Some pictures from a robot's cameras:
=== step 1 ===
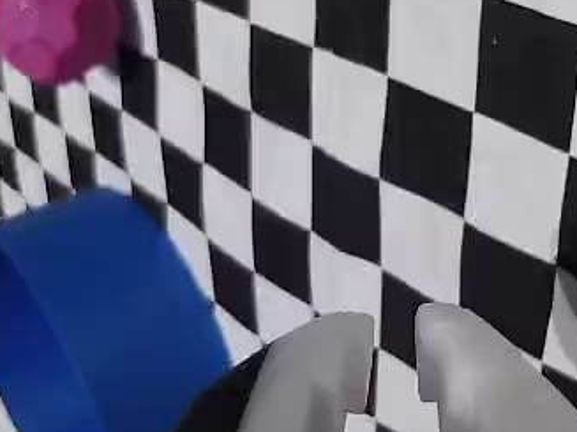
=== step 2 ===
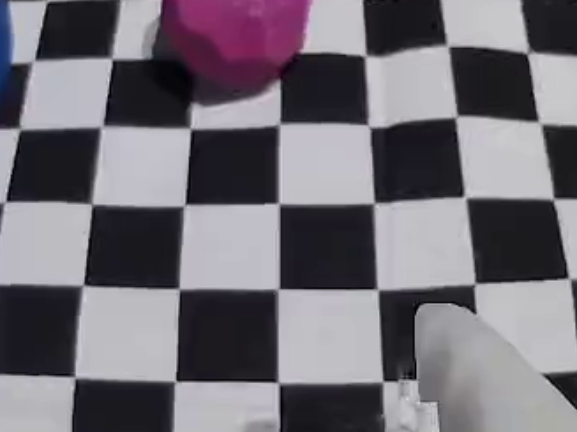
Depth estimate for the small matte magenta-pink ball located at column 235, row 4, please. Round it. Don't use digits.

Twenty centimetres

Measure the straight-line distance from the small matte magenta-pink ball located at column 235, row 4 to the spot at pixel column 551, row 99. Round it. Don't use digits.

Eight centimetres

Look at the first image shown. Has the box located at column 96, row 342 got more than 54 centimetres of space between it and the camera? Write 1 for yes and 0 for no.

0

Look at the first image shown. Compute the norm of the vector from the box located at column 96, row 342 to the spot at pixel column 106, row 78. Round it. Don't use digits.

Seven centimetres

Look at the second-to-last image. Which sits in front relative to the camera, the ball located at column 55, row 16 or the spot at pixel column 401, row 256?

The spot at pixel column 401, row 256

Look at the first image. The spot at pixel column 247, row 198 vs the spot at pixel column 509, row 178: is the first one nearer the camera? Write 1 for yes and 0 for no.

0

